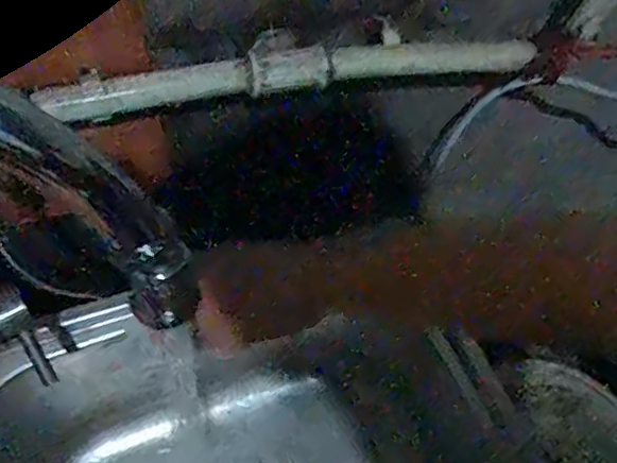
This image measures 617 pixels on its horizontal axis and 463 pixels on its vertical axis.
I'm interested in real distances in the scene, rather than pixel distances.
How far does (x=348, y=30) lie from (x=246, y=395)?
0.376 meters

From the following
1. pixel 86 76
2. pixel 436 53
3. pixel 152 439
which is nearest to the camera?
pixel 86 76

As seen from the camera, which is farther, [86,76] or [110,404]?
[110,404]

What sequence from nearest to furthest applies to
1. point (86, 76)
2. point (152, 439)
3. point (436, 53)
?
point (86, 76)
point (436, 53)
point (152, 439)

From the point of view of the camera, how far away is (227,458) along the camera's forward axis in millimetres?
617

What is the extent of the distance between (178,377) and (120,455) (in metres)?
0.089

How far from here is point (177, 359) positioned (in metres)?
0.640

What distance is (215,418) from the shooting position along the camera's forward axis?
630 mm

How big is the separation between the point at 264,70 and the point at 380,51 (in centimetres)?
9.8

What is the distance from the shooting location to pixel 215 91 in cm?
45.3

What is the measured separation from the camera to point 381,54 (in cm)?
49.6

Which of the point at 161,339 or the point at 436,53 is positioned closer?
the point at 436,53

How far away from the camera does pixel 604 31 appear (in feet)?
1.715

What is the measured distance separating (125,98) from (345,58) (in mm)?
166

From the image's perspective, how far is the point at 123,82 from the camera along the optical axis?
1.456ft

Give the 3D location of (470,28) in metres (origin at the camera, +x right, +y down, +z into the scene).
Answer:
(0.134, -0.167, 0.515)

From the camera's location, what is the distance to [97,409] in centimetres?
60.7

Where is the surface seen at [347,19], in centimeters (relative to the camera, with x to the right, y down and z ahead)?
(2.9, -15.9, 46.9)

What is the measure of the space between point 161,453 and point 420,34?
45.1 centimetres

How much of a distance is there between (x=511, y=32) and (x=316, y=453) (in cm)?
43.6

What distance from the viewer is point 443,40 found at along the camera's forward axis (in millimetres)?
511

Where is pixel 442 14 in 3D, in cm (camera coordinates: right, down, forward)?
(10.8, -17.5, 50.3)

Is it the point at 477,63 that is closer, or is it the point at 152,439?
the point at 477,63
